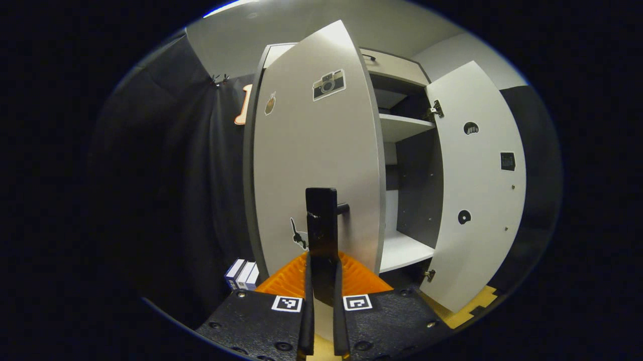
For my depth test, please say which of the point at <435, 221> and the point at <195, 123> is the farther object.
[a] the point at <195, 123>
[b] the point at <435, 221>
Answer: a
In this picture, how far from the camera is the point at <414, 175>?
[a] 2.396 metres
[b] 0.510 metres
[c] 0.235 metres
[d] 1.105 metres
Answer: b
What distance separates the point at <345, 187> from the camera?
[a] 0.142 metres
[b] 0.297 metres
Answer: a
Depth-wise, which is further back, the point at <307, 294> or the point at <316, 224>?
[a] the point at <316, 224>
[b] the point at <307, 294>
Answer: a
